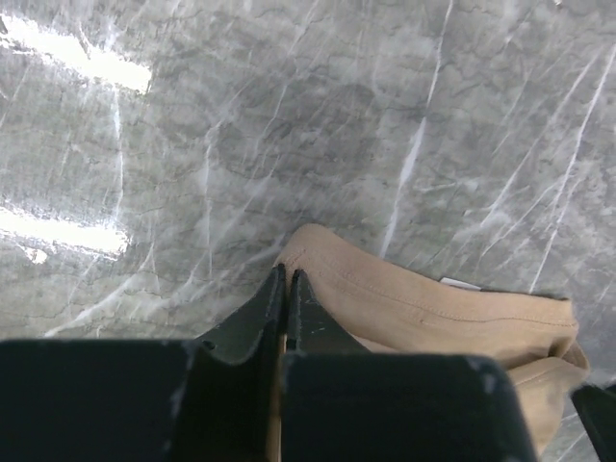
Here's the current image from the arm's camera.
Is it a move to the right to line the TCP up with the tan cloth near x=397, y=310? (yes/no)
Yes

